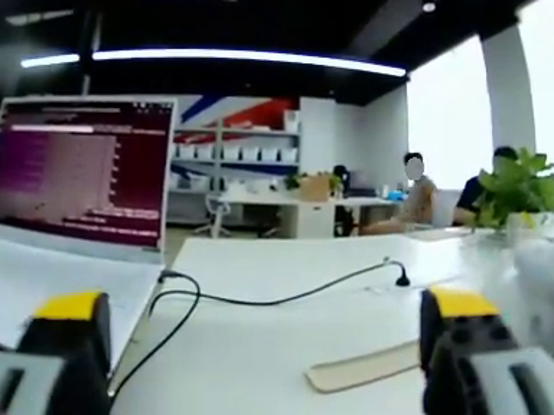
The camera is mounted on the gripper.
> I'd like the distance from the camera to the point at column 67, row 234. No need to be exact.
36 centimetres
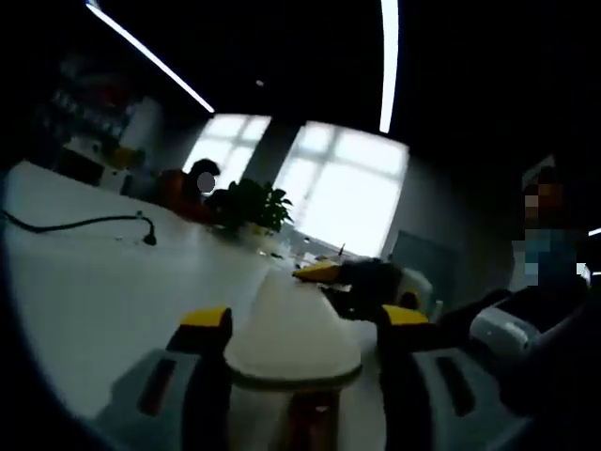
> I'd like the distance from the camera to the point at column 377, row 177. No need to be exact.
248 centimetres
